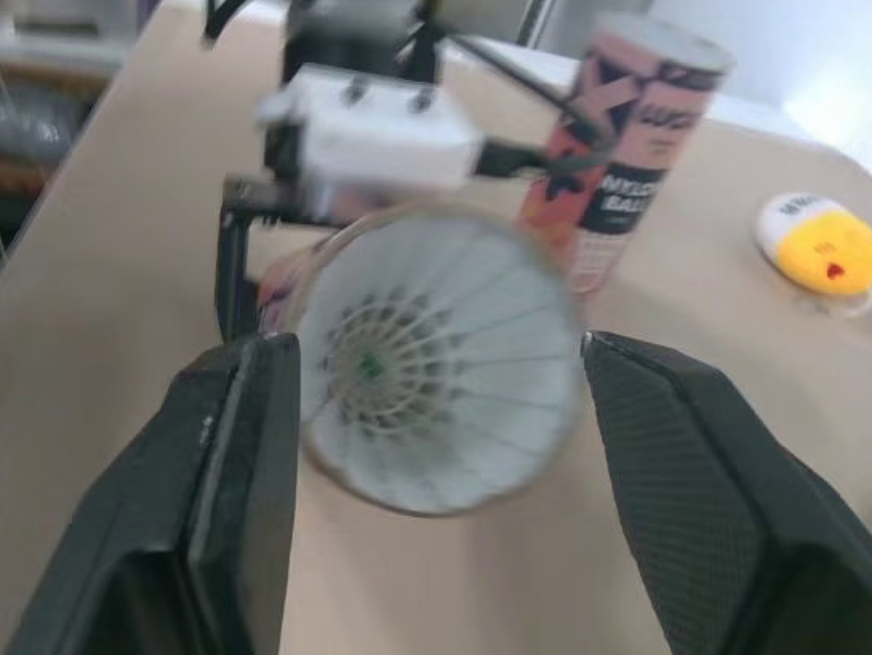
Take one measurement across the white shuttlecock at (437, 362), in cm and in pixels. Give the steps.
True size ≈ 7.4 cm
Endpoints: (411, 207), (463, 509)
Size in pixels = √((463 − 411)² + (509 − 207)²) = 306 px
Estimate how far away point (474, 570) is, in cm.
23.1
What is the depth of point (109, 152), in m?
0.390
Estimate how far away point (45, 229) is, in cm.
32.5
